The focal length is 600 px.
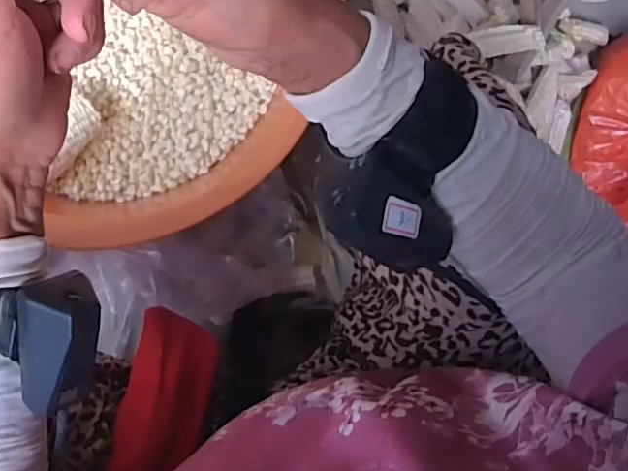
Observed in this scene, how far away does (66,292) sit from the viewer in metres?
0.236

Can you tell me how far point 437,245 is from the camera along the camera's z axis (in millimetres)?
282

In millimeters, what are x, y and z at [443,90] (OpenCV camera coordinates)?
(60, -60, 256)

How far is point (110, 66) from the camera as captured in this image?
61.9 cm

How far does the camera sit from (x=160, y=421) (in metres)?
0.422

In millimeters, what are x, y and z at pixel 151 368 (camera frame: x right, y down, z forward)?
(-125, 111, 467)

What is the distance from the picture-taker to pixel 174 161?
0.623 meters

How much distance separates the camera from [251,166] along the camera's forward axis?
0.630 metres

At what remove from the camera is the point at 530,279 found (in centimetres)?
31.6

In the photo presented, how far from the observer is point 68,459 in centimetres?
34.8

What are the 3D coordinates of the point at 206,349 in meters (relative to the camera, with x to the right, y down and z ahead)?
(-0.101, 0.114, 0.583)

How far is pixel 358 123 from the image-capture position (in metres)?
0.261
